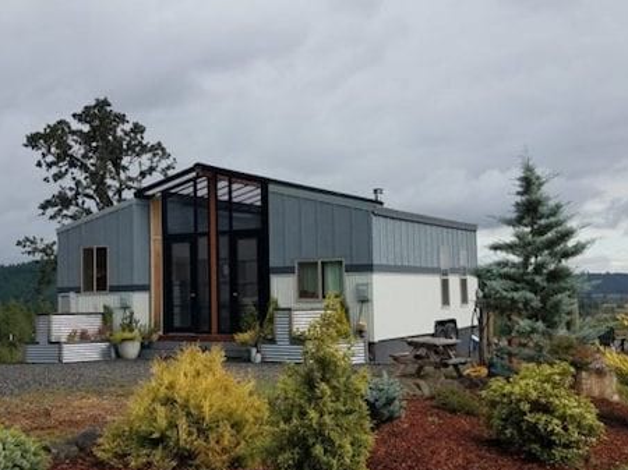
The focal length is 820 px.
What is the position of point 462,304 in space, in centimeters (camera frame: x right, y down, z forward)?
(395, 186, 2202)

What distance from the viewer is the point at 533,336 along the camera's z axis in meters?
10.9

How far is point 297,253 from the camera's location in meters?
17.9

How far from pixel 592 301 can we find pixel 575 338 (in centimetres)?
164

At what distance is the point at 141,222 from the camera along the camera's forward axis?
19997 mm

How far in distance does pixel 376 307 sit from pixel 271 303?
2.34 m

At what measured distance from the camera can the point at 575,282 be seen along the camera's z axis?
434 inches

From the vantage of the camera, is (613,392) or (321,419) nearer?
(321,419)

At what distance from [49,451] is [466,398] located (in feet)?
15.8

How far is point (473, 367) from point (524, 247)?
209 centimetres

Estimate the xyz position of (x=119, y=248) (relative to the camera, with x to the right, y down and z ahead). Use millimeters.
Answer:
(-4768, 343, 20039)

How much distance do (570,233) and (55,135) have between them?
22159mm

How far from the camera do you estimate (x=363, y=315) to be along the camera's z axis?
17.1m

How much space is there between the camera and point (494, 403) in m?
7.83

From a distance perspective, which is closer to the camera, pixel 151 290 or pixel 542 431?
pixel 542 431

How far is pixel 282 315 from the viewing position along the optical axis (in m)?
16.7

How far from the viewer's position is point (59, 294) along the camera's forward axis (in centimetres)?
2100

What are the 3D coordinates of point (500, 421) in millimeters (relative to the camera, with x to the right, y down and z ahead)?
(1696, 1703, 7557)

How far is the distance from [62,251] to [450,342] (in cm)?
1170

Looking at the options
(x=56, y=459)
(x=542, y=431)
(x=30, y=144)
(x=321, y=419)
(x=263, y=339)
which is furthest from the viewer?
(x=30, y=144)

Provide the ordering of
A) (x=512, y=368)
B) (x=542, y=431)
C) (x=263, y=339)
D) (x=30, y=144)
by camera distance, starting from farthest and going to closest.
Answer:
(x=30, y=144) → (x=263, y=339) → (x=512, y=368) → (x=542, y=431)

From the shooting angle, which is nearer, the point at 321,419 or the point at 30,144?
the point at 321,419

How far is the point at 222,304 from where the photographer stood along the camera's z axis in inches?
749
